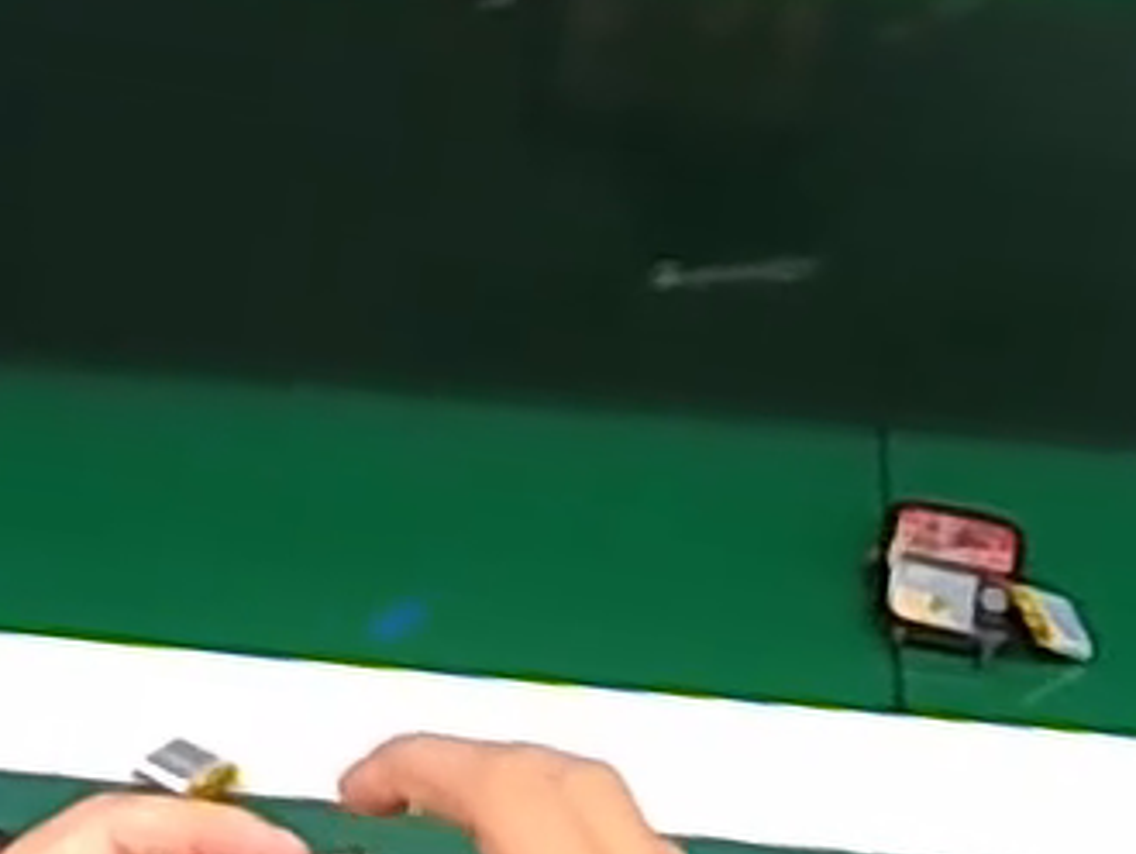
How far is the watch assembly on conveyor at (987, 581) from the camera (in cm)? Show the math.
Edge pixels: (875, 599), (1091, 634)
Actual size ≈ 5.9 cm
Size in pixels = √((1091 − 875)² + (634 − 599)²) = 219 px
Focal length ≈ 2140 px
Depth = focal length × actual size / size in pixels = 2140 × 5.9 / 219 = 57.7 cm
